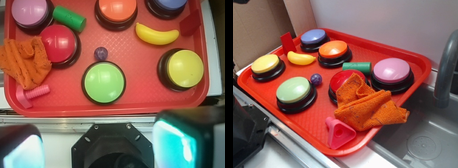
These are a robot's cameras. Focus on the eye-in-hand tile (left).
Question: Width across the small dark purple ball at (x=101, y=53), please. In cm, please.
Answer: 2.6 cm

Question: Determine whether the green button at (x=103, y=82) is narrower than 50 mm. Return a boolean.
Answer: false

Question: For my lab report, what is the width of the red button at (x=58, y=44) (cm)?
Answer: 5.8 cm

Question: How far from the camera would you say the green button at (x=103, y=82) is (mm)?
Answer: 266 mm

